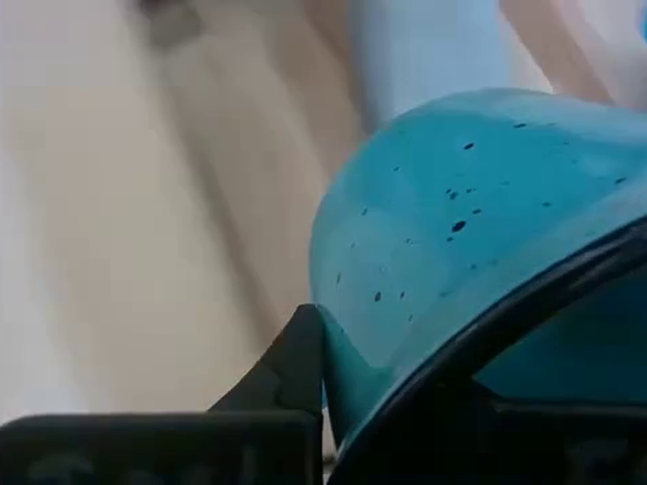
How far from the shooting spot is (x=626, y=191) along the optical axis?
0.207 ft

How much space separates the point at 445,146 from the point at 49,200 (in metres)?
0.224

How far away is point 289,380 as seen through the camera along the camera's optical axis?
0.067 metres

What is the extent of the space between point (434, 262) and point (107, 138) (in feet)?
0.700

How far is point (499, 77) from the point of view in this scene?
31.6cm

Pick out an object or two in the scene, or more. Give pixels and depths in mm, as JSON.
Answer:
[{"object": "speckled teal mug", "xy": [485, 216], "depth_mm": 74}]

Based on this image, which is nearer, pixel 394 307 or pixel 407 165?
pixel 394 307

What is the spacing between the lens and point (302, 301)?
348 mm

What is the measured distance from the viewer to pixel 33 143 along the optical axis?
9.32 inches

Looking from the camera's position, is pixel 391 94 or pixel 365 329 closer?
pixel 365 329

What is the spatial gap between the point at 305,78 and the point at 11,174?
23.3 centimetres

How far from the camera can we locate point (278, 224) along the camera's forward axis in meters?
0.359

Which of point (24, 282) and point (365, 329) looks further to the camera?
point (24, 282)

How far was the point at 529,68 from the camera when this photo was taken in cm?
33.5

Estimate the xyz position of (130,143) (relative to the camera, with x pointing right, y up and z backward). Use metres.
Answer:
(-0.103, 0.053, -0.225)

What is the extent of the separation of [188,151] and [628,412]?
0.388m

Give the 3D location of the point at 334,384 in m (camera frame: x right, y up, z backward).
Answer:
(0.002, -0.026, -0.081)

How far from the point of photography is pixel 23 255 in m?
0.231
